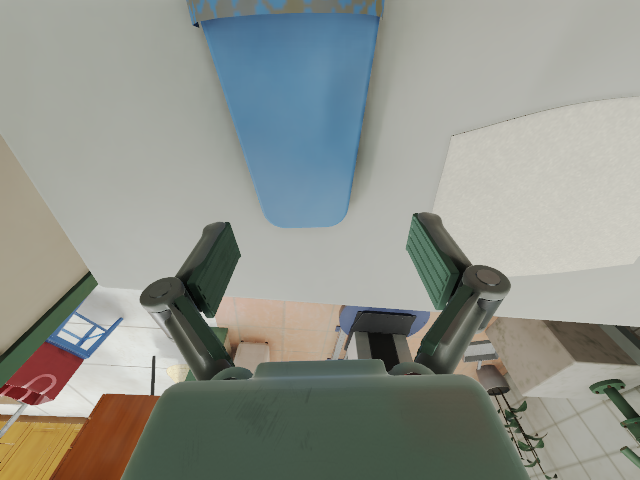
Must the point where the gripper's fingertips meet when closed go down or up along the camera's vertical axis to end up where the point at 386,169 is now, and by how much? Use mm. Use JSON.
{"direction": "up", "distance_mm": 50}

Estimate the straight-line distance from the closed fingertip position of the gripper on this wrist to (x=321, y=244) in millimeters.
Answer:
92

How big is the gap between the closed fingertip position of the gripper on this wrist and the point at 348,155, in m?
0.061

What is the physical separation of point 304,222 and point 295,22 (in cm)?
11.9

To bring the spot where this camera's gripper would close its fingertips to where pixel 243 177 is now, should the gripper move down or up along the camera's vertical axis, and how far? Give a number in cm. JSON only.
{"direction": "up", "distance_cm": 4.5}

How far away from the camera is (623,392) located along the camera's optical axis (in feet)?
4.367

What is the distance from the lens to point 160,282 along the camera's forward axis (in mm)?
95

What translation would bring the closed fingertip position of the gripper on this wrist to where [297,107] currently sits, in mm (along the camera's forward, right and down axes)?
(7, -14, -75)

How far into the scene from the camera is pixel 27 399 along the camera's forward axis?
1.227 meters

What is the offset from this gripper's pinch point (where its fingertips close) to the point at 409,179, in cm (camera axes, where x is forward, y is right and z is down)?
(5.2, 6.9, -4.4)

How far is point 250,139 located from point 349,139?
0.063 m

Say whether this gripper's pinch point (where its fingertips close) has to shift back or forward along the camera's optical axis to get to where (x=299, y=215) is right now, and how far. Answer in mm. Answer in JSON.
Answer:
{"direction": "forward", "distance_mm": 53}

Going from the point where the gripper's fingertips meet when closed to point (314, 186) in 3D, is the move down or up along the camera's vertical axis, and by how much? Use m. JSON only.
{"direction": "up", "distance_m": 0.035}

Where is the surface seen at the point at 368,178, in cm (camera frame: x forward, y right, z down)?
(18.8, 3.7, -4.8)

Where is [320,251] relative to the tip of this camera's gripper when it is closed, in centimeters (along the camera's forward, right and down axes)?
(9.7, 0.0, 1.4)

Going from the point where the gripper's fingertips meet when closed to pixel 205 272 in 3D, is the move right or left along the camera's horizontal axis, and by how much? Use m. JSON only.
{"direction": "left", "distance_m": 0.049}

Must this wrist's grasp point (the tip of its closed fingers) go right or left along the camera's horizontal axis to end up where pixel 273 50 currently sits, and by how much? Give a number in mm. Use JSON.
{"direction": "left", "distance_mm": 25}

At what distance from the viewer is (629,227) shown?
21.5 centimetres

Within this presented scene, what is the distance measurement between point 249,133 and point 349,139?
0.207 feet

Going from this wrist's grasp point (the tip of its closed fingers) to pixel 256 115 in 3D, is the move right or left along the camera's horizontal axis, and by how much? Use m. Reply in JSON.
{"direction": "left", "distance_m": 0.039}
